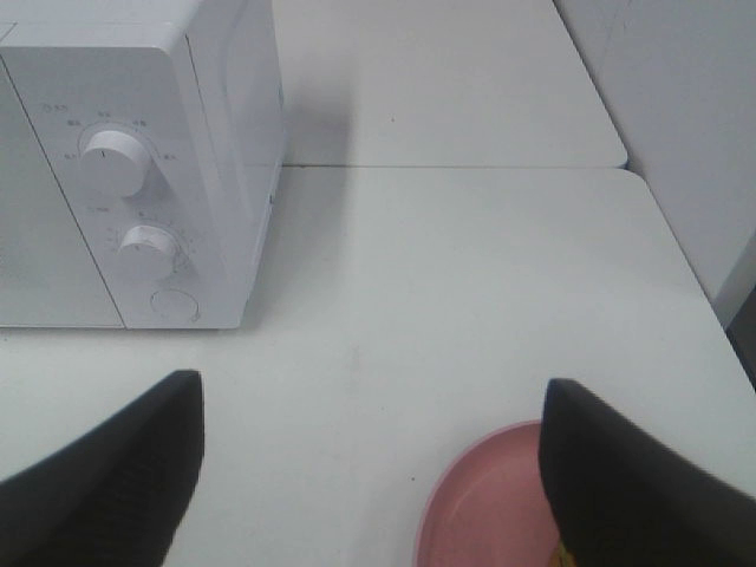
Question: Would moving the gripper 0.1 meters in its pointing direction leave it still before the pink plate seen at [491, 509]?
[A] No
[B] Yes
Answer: B

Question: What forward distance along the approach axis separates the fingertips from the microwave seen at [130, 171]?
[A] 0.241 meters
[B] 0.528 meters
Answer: A

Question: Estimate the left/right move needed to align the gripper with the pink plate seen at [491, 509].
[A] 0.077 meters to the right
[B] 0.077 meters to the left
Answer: A

